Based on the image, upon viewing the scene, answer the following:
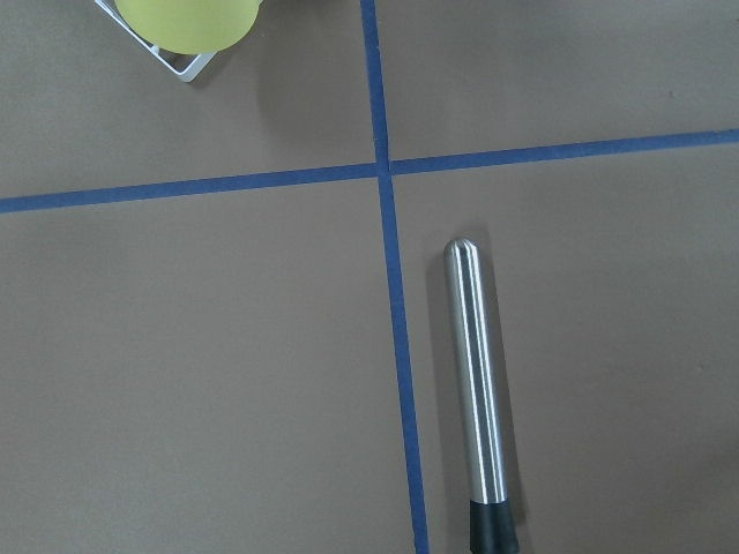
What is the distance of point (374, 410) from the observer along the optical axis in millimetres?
371

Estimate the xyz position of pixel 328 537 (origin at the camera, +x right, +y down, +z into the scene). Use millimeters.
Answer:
(-29, 177, 370)

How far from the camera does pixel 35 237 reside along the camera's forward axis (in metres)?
0.369

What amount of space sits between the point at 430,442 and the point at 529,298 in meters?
0.121

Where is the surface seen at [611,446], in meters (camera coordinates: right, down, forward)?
(0.168, 0.115, 0.373)

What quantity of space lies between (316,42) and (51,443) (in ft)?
1.090

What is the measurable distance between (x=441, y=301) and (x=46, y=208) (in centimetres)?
28.0

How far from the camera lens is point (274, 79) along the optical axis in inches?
14.62

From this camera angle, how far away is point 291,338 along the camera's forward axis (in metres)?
0.371

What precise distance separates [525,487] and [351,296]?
179mm

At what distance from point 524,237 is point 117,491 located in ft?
1.087

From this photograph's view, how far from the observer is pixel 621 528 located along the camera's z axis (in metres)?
0.372

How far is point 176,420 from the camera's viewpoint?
369 mm

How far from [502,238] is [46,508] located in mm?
366

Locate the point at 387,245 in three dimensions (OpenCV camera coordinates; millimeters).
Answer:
(12, -24, 372)

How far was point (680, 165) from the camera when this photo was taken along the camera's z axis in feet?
1.229

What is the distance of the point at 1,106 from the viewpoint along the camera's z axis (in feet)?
1.211

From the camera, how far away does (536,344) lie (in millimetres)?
373
